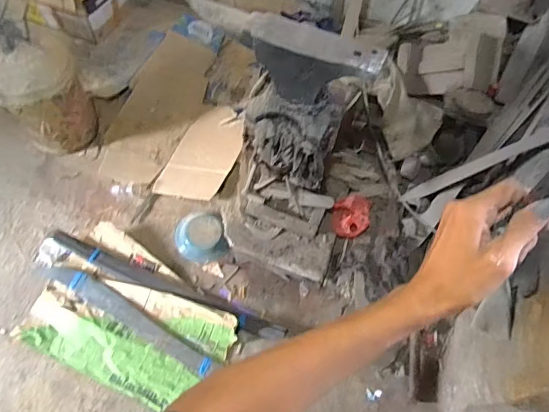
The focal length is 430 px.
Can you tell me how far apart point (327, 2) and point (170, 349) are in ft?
5.276

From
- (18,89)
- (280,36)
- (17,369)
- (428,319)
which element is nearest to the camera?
(428,319)

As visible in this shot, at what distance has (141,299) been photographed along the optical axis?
1577mm

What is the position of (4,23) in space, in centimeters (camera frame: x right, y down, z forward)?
(-88.1, -59.5, 145.9)

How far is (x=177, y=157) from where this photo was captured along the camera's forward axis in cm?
186.2

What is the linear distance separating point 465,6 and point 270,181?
114.9 cm

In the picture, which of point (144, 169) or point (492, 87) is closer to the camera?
point (492, 87)

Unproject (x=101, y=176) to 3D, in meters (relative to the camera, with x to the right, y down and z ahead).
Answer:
(-0.716, -0.120, 1.832)

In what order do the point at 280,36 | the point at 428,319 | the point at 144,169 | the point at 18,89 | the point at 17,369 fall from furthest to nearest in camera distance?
1. the point at 144,169
2. the point at 18,89
3. the point at 17,369
4. the point at 280,36
5. the point at 428,319

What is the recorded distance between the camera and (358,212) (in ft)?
5.218

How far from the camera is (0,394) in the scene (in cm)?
144.2

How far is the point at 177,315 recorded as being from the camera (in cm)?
153.5

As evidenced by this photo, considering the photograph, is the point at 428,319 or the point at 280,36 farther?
the point at 280,36

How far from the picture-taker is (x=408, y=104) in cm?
170.1

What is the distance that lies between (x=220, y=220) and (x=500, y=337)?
1.022m

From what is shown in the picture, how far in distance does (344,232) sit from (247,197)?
378mm

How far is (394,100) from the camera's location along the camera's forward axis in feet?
5.573

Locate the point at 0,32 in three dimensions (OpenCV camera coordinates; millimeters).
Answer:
(-892, -565, 1458)

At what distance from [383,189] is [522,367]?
0.858m

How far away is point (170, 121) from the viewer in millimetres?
1936

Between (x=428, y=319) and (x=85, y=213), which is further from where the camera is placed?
(x=85, y=213)

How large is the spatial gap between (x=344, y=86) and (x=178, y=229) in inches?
34.85

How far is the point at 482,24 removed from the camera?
160.8 centimetres
